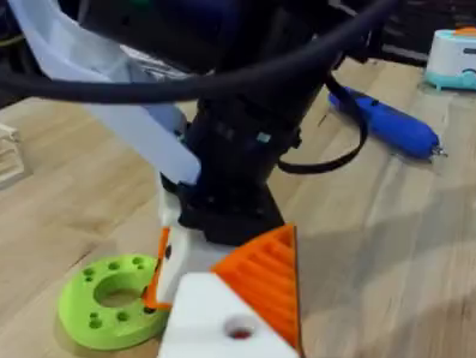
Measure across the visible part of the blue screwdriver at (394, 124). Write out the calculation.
True size ≈ 4.4 cm
Opposite edges: (386, 142), (401, 112)
Size in pixels = sqrt((401 - 386)^2 + (142 - 112)^2) = 34 px
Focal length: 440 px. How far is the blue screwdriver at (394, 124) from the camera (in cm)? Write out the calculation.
Depth = focal length * true size / size in pixels = 440 * 4.4 / 34 = 56.9 cm
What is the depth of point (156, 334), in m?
0.336
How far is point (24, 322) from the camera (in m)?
0.337
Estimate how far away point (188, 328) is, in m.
0.152
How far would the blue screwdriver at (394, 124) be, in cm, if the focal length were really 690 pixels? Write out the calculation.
Depth = focal length * true size / size in pixels = 690 * 4.4 / 34 = 89.3 cm
